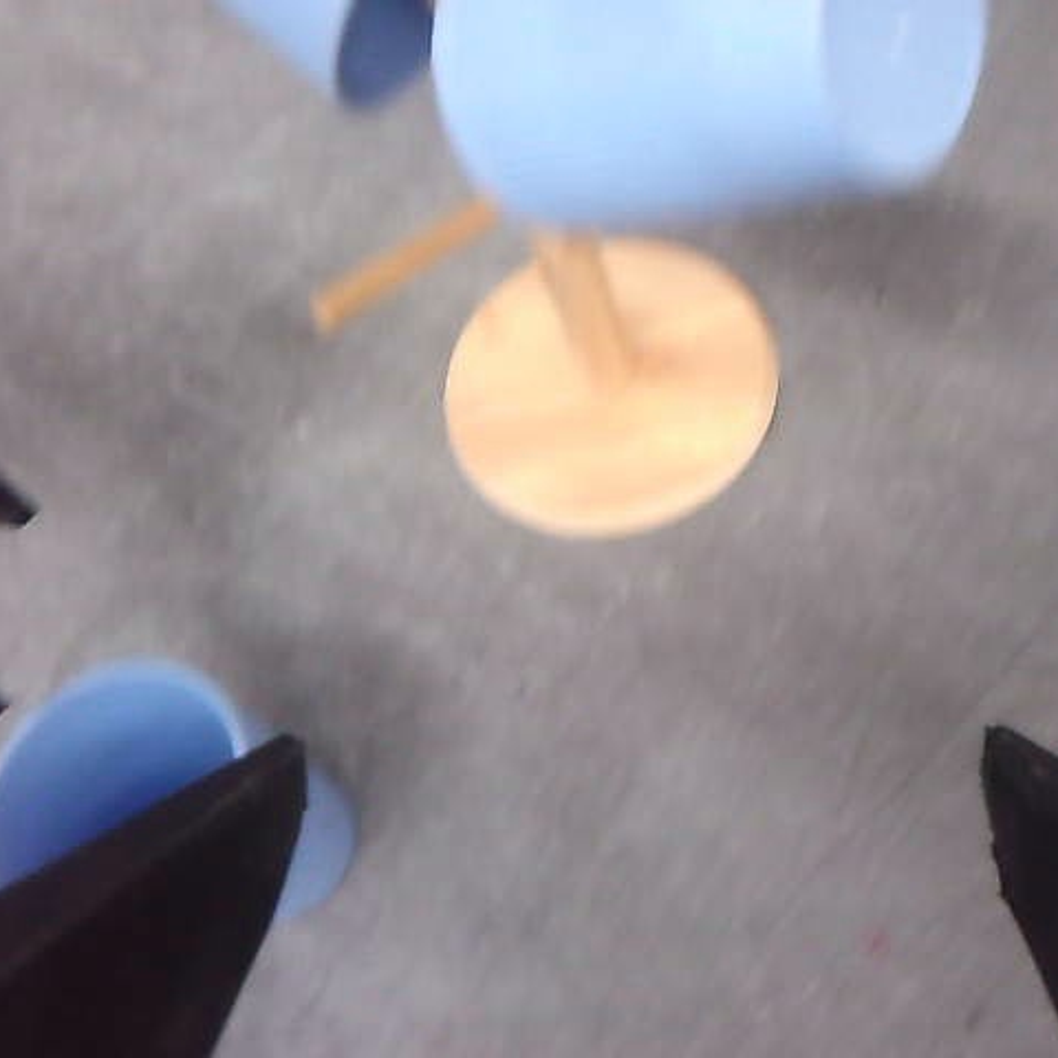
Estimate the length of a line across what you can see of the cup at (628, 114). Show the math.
Physical size ≈ 12.7 cm
Opposite edges: (444, 114), (966, 114)
Size in the image = 966 - 444 = 522 px
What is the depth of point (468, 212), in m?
0.502
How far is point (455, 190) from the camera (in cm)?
51.3
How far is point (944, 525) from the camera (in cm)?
40.1
